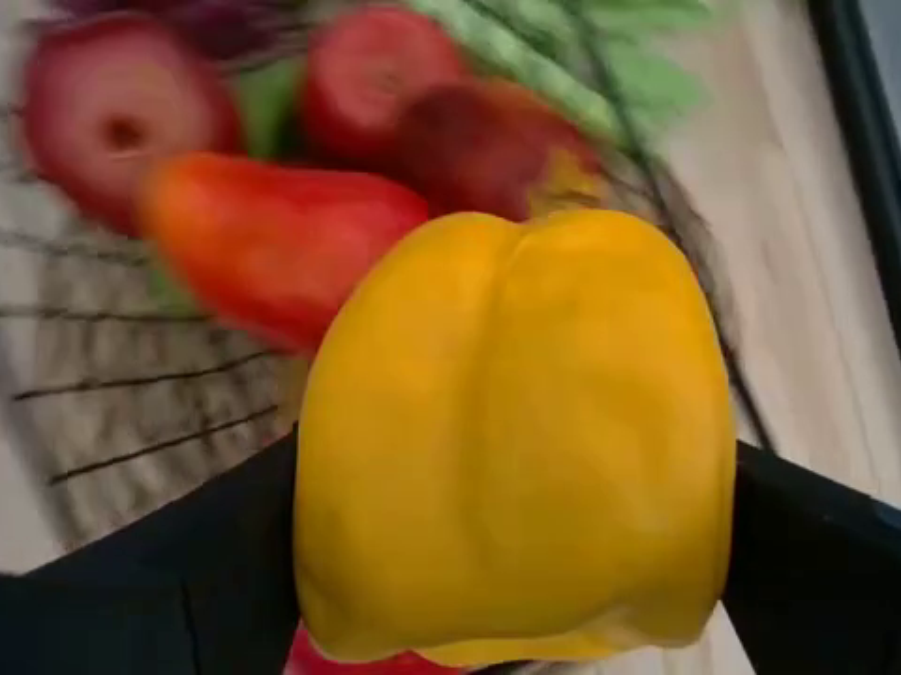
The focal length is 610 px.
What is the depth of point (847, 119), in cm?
36.6
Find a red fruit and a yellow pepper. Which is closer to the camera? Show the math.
Red fruit: at (126, 96), depth ≈ 20.2 cm
Yellow pepper: at (515, 480), depth ≈ 7.5 cm
Depths: 7.5 < 20.2
Closer to the camera: yellow pepper
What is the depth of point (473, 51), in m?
0.33
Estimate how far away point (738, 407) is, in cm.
35.4
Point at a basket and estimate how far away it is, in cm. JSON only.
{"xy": [143, 394], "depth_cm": 31.0}
